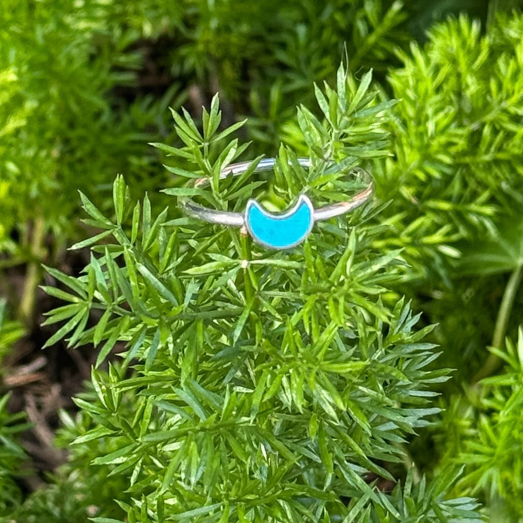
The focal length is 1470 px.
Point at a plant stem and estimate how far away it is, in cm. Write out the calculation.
Location: (500, 326)
Edge pixels: (476, 384), (519, 266)
Span in the image = √((519 - 476)² + (384 - 266)²) = 126 px
Real span ≈ 2.0 cm
Depth = focal length · real span / span in the image = 1470 · 2.0 / 126 = 23.3 cm
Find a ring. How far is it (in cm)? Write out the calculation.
Location: (273, 222)
Edge pixels: (182, 206), (365, 202)
Span in the image = √((365 - 182)² + (206 - 202)²) = 183 px
Real span ≈ 1.7 cm
Depth = focal length · real span / span in the image = 1470 · 1.7 / 183 = 13.7 cm
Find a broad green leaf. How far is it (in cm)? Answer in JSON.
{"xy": [510, 244], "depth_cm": 22.7}
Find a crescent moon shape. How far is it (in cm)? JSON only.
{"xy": [280, 224], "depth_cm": 13.6}
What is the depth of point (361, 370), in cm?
14.7
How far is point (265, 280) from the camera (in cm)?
14.9
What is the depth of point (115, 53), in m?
0.27
